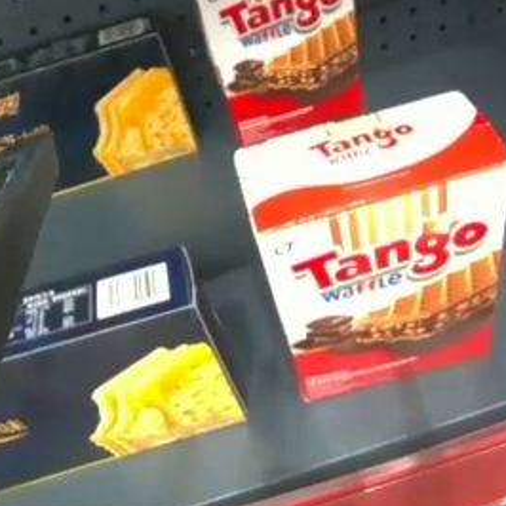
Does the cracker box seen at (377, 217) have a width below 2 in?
no
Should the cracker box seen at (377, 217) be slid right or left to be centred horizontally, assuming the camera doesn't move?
left
